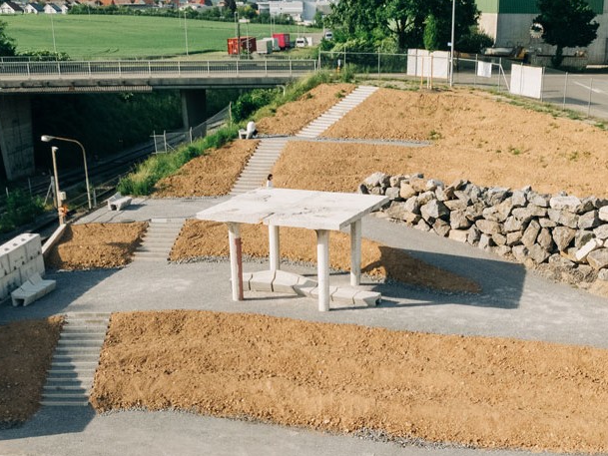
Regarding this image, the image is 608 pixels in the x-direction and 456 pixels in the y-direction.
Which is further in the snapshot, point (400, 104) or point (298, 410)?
point (400, 104)

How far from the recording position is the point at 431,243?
34.4m

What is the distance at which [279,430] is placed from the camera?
72.2 feet

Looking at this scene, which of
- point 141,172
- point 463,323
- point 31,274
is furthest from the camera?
point 141,172

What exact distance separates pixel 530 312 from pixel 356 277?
7105 mm

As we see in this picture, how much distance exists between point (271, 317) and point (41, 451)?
8.96 m

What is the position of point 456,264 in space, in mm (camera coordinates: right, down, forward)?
(6943, 1673, 31963)

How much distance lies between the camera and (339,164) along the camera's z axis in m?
43.3

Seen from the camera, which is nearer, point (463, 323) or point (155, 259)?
point (463, 323)

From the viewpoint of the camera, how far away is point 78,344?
26914 millimetres

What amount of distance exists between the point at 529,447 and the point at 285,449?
717 cm

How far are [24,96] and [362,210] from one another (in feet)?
163

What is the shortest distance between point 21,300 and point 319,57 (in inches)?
1558

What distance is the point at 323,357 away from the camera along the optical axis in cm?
2478

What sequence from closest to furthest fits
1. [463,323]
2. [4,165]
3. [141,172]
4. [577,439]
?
[577,439], [463,323], [141,172], [4,165]

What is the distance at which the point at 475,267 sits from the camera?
104 ft

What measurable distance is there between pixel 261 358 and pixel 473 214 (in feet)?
47.1

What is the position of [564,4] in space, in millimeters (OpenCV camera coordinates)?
(26135, -22412, 70684)

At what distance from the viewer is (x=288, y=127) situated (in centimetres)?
5143

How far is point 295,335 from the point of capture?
26.0m

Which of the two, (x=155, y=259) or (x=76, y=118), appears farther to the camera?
(x=76, y=118)

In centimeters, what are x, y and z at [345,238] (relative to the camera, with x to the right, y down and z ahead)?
(208, 54, 3477)

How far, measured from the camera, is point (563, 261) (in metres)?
30.6
